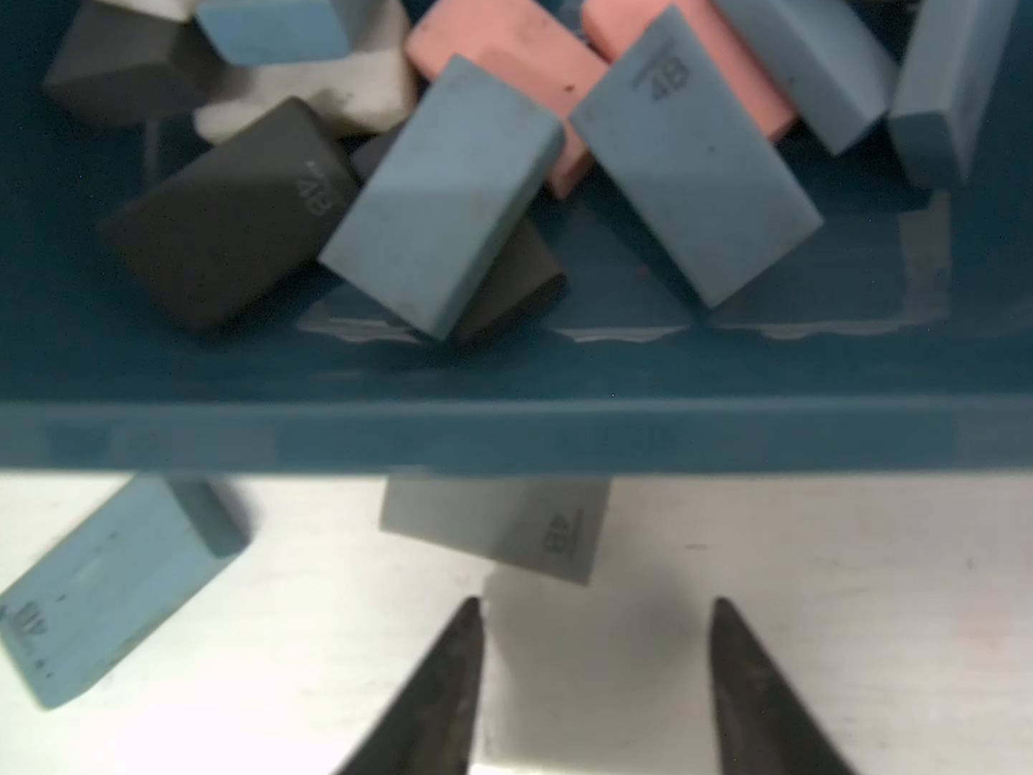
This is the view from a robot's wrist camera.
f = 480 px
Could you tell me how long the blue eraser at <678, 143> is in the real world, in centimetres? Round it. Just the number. 4
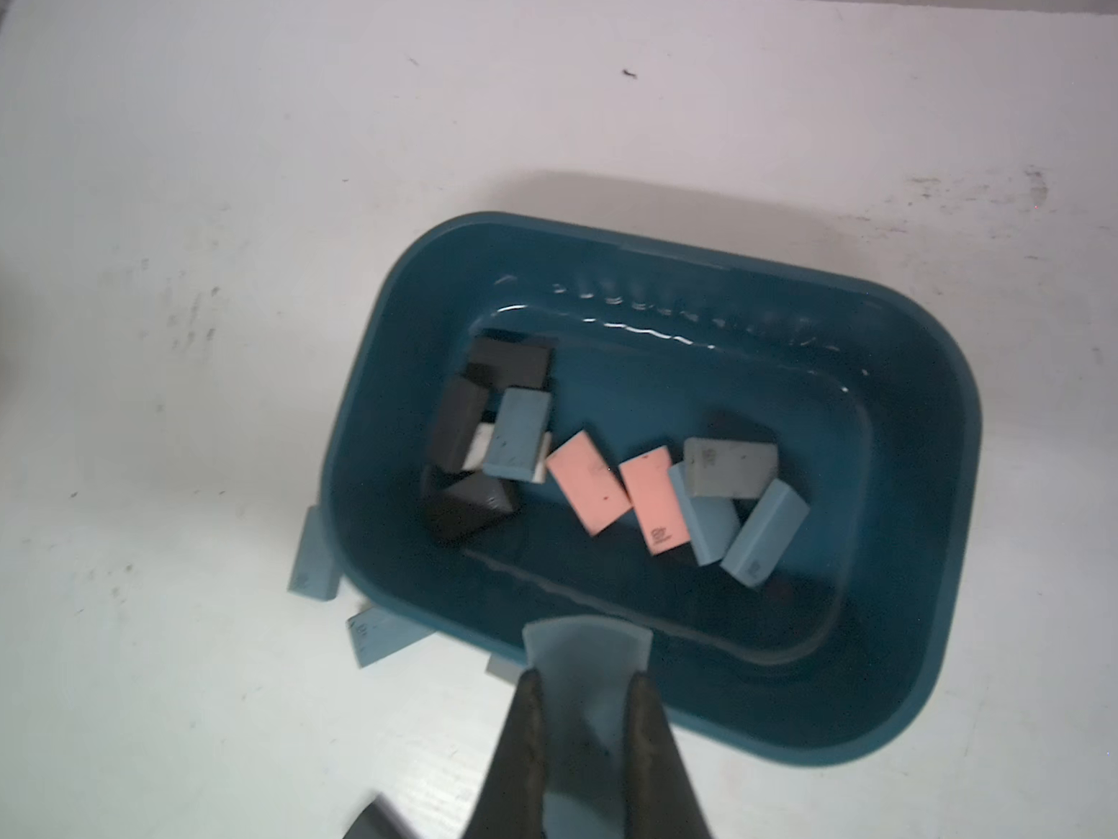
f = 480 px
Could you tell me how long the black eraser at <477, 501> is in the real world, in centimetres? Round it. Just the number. 5
